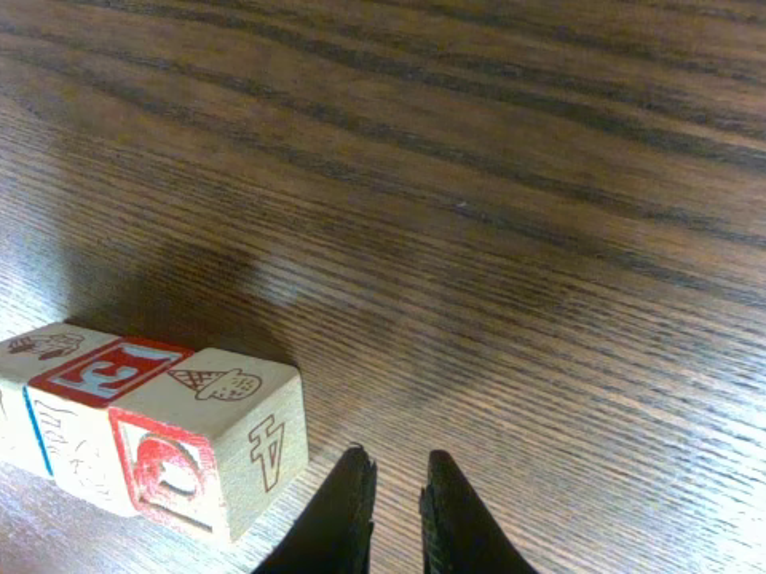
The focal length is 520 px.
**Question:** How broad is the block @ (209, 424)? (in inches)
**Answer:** 1.6 inches or so.

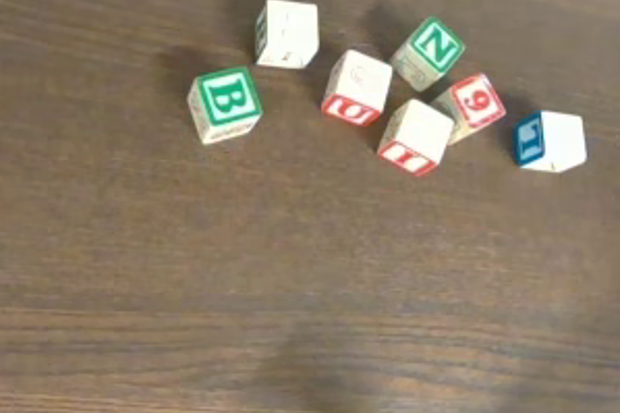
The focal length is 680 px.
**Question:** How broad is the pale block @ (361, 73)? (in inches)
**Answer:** 1.3 inches or so.

